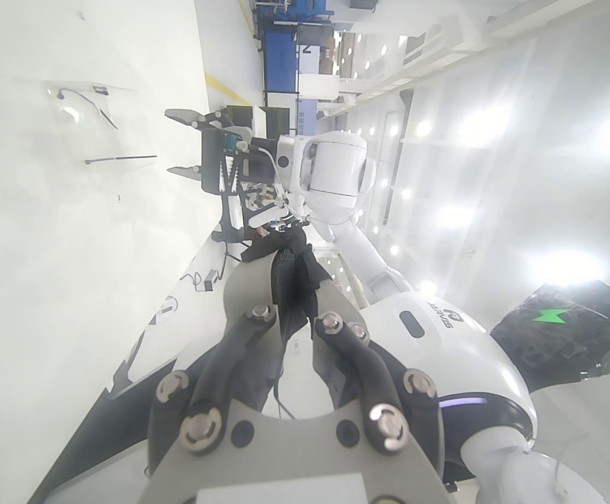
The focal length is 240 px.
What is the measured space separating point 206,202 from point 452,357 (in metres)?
0.695

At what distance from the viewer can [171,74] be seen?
512mm

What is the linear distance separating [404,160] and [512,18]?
2.600 metres

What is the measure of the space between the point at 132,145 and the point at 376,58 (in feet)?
23.005

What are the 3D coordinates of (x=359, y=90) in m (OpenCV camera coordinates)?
(1.314, -3.889, 6.080)

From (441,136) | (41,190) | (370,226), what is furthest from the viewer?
(370,226)

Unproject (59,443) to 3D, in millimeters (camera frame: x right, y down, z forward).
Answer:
(-262, 205, 251)

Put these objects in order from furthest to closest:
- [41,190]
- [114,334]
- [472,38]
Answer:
1. [472,38]
2. [114,334]
3. [41,190]

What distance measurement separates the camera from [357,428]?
61 millimetres

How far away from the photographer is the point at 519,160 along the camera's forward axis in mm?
3994

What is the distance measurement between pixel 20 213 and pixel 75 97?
15.4 centimetres

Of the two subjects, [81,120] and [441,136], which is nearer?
[81,120]

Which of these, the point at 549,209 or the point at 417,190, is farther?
the point at 417,190

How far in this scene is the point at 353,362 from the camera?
7.6 centimetres

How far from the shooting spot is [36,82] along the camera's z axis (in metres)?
0.239

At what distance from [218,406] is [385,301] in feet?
1.736

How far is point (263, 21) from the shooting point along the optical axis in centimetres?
445.9

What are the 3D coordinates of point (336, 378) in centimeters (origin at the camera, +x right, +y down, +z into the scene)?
(1.1, 4.3, 8.2)

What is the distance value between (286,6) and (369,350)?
5.875 meters

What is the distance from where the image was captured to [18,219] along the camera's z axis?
0.718 ft

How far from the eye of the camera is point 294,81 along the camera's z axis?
16.936 feet

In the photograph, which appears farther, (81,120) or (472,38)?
(472,38)

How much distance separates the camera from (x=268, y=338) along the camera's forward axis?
87mm
